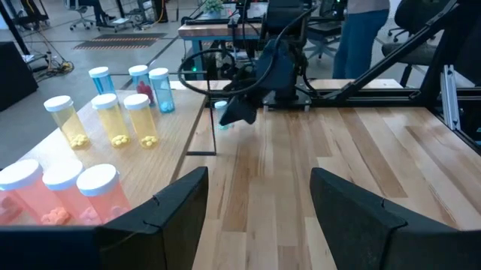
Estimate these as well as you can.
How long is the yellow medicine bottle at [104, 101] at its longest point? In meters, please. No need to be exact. Roughly 0.06 meters at its longest.
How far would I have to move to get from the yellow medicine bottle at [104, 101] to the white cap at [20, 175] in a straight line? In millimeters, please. About 116 millimeters apart.
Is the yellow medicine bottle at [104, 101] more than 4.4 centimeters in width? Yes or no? no
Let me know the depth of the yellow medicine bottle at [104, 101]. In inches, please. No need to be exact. Looks like 11 inches.
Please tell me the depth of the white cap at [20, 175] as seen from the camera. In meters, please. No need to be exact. Estimated at 0.18 meters.
